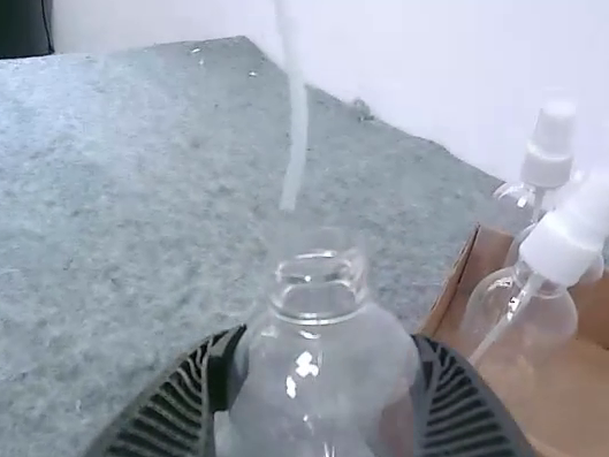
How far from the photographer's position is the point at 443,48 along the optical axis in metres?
0.491

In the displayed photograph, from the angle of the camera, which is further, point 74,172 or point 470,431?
point 74,172

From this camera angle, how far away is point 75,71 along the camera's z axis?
1.595 feet

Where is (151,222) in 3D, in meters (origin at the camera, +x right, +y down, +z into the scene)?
(-0.095, -0.003, 0.329)

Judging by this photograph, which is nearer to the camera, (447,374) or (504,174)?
(447,374)

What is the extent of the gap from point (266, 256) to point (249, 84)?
0.903 ft

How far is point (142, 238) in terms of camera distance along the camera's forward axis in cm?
31.6

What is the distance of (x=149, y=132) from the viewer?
1.370 ft

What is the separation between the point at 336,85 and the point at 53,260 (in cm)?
39.8

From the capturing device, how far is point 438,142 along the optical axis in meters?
0.523

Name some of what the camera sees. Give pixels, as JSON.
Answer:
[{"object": "open bottle", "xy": [321, 423]}]

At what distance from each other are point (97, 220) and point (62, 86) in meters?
0.194

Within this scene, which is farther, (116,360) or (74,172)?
(74,172)

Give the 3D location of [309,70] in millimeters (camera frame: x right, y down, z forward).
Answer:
(6, -188, 625)

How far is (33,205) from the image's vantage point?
1.069ft

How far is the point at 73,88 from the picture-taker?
0.460 metres

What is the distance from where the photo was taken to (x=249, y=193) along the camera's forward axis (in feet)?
1.219

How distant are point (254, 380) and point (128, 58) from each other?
50.1 cm
